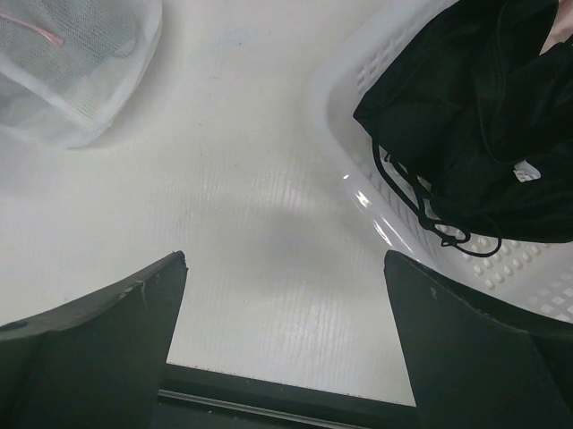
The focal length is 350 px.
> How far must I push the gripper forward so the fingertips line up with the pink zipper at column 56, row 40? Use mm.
About 161 mm along the axis.
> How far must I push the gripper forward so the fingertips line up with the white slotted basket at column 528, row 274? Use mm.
About 69 mm along the axis.
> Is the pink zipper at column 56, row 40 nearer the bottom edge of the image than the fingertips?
No.
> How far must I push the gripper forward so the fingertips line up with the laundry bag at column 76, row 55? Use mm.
About 164 mm along the axis.
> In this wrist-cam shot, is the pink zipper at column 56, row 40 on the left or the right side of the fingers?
Left.
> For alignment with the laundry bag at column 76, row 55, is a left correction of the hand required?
yes
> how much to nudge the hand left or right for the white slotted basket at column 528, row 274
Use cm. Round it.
From here, 21 cm right.
